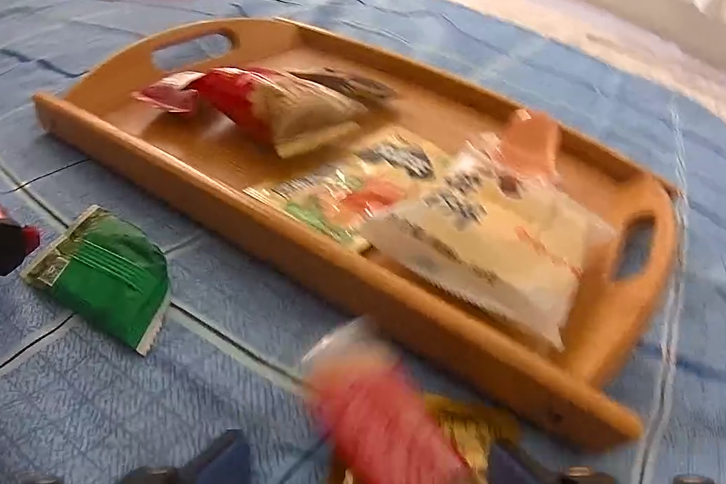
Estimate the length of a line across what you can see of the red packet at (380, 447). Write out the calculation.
Physical size ≈ 2.8 cm
Endpoints: (348, 471), (430, 413)
Apparent size = √((430 - 348)² + (471 - 413)²) = 100 px
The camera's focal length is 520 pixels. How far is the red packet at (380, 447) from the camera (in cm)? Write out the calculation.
Depth = focal length × physical size / apparent size = 520 × 2.8 / 100 = 14.6 cm
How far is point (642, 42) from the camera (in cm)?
94.6
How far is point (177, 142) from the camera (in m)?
0.27
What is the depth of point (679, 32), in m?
1.11
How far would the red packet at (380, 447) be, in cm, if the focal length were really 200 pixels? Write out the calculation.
Depth = focal length × physical size / apparent size = 200 × 2.8 / 100 = 5.6 cm
